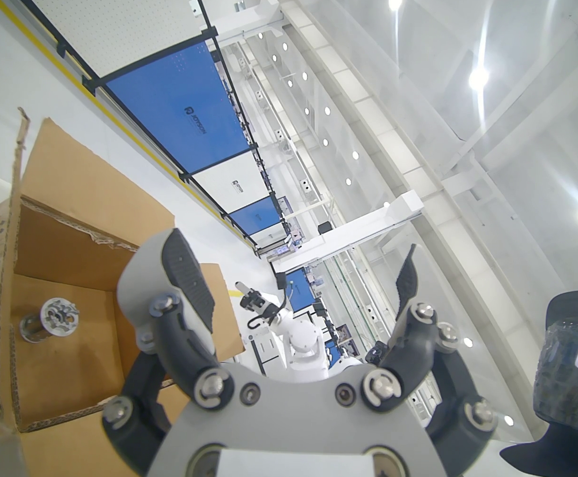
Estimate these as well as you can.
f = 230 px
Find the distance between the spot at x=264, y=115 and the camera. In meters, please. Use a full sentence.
The camera sees the spot at x=264, y=115 at a depth of 7.173 meters.
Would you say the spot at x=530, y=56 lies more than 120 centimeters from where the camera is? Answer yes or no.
yes
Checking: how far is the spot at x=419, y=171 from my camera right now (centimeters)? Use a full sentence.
From the lens, the spot at x=419, y=171 is about 488.7 centimeters away.
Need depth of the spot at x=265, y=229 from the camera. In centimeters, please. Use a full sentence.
The depth of the spot at x=265, y=229 is 556.8 centimeters.
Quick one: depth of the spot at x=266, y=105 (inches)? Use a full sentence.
The spot at x=266, y=105 appears at a camera distance of 282.5 inches.
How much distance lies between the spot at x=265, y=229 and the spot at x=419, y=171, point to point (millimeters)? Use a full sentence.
The distance of the spot at x=265, y=229 from the spot at x=419, y=171 is about 3797 millimeters.
